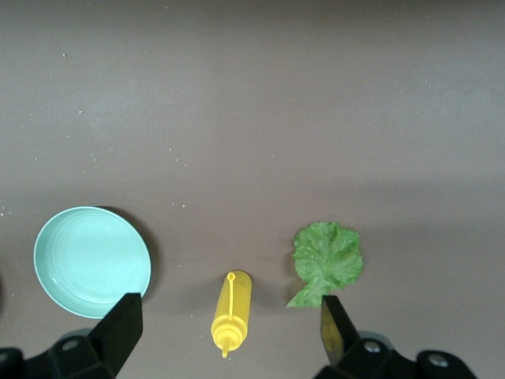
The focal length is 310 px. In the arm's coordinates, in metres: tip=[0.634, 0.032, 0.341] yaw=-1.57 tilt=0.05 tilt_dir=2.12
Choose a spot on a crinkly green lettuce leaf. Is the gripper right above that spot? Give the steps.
Crinkly green lettuce leaf: at (327, 261)
Spot straight below the gripper: (254, 197)
Gap right in the image ≈ 0.120 m
Gap up in the image ≈ -0.106 m
Image right, in the arm's axes = (cos(yaw), sin(yaw)) = (cos(-1.57), sin(-1.57)) = (0.001, -1.000)
Image up, in the arm's axes = (-sin(yaw), cos(yaw)) = (1.000, 0.001)
Move = gap right · image right + gap up · image up = 0.120 · (0.001, -1.000) + (-0.106) · (1.000, 0.001) = (-0.106, -0.120) m
Target = tip + move = (0.634, 0.032) + (-0.106, -0.120) = (0.528, -0.088) m
Distance to move = √((-0.106)² + (-0.120)²) = 0.160 m
Lined up (within 0.02 m)? 0.160 ≥ 0.02, so no
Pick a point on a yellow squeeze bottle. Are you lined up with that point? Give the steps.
Yellow squeeze bottle: at (233, 311)
Spot straight below the gripper: (254, 197)
Gap right in the image ≈ -0.025 m
Gap up in the image ≈ -0.135 m
Image right, in the arm's axes = (cos(yaw), sin(yaw)) = (cos(-1.57), sin(-1.57)) = (0.001, -1.000)
Image up, in the arm's axes = (-sin(yaw), cos(yaw)) = (1.000, 0.001)
Move = gap right · image right + gap up · image up = -0.025 · (0.001, -1.000) + (-0.135) · (1.000, 0.001) = (-0.135, 0.025) m
Target = tip + move = (0.634, 0.032) + (-0.135, 0.025) = (0.499, 0.057) m
Distance to move = √((-0.135)² + 0.025²) = 0.137 m
Lined up (within 0.02 m)? 0.137 ≥ 0.02, so no
